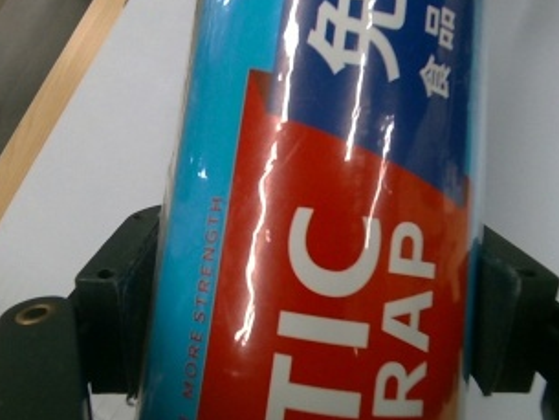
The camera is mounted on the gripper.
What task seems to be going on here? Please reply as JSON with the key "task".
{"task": "grasping a packaged item"}

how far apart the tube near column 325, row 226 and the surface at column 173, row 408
~0.039 m

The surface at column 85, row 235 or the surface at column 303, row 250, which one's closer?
The surface at column 303, row 250

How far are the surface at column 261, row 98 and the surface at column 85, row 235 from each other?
~0.288 m

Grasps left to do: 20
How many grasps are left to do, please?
20 grasps

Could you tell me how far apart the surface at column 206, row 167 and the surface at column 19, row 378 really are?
~0.041 m

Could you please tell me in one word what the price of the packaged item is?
Unknown

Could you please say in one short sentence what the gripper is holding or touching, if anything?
It appears to be holding a shiny red and blue package with white lettering between its black fingers.

